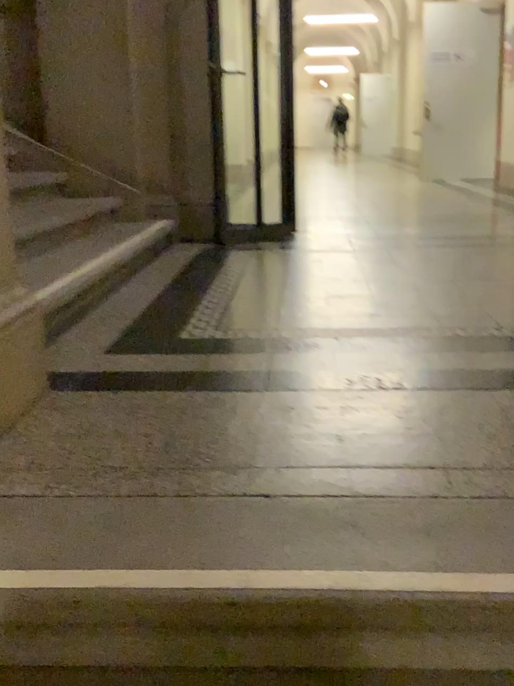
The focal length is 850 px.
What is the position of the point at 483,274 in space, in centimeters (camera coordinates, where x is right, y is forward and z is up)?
(105, 387, 31)

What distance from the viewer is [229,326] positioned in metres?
3.06

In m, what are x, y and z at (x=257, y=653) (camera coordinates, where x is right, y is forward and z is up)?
(0.00, 1.37, -0.50)

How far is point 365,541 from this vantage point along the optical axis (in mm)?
1433

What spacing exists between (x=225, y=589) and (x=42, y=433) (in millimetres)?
839

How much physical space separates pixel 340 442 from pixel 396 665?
61 centimetres

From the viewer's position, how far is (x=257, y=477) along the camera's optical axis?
66.8 inches

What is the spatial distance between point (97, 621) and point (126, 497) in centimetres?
32

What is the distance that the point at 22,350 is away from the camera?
2.15 metres

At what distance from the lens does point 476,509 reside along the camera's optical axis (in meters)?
1.54

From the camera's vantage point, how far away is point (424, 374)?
2396mm

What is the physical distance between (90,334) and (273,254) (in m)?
1.76

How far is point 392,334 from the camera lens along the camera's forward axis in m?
2.88

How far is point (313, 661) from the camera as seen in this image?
1357 mm

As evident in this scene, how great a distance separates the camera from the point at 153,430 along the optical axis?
1.99 meters

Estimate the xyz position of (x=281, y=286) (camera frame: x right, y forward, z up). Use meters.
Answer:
(0.11, 3.77, 0.25)

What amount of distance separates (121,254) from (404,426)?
7.78 feet
